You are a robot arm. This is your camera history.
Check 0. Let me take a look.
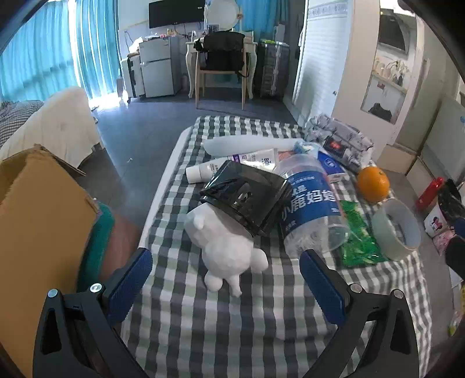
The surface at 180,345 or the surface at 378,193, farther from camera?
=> The surface at 378,193.
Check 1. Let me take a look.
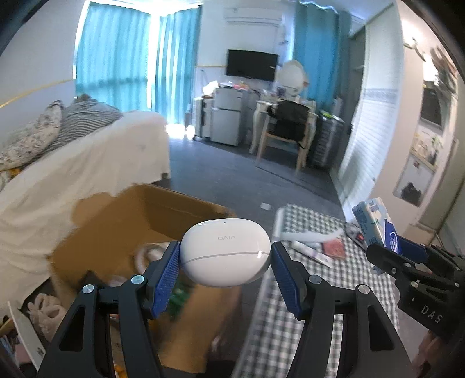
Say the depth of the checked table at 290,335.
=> Approx. 8.7 inches.
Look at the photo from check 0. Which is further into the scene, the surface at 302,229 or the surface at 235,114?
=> The surface at 235,114.
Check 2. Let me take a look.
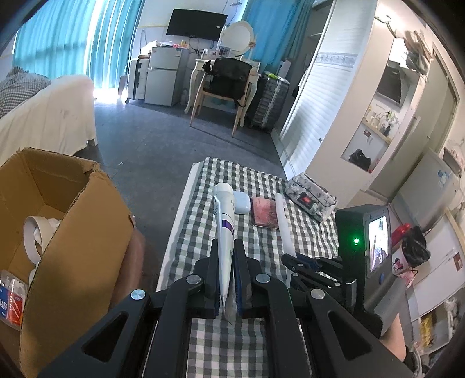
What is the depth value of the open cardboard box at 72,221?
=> Approx. 4.9 inches.
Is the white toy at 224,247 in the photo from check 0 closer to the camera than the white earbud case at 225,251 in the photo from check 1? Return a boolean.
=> False
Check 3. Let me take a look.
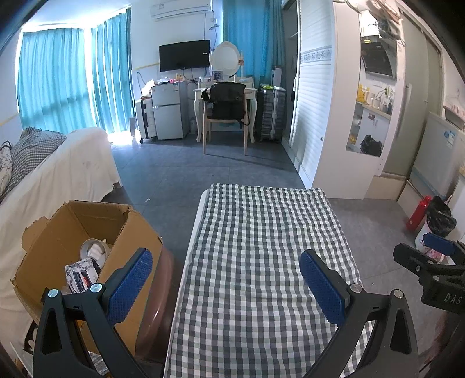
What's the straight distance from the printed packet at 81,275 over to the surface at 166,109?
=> Approx. 89.3 inches.
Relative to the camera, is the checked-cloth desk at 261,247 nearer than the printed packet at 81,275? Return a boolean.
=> False
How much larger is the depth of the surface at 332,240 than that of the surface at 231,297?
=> Approx. 3.4 inches.
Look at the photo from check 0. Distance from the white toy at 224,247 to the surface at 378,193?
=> Approx. 8.7 inches.
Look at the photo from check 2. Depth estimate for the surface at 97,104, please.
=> Approx. 69.7 inches.
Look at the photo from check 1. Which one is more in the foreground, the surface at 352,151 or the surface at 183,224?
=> The surface at 183,224.
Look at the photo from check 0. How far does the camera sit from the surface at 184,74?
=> Approx. 73.7 inches.
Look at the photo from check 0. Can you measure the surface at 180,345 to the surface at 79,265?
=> Approx. 4.9 inches.
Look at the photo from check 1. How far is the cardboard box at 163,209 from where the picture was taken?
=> Approx. 15.3 inches.
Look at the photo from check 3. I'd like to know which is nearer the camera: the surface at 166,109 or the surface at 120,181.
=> The surface at 120,181.
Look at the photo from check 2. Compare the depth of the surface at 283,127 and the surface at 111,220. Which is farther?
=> The surface at 283,127.
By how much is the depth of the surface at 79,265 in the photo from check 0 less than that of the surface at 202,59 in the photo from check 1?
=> 78.8 inches.
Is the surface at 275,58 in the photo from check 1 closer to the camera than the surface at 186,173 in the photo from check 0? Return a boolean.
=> False
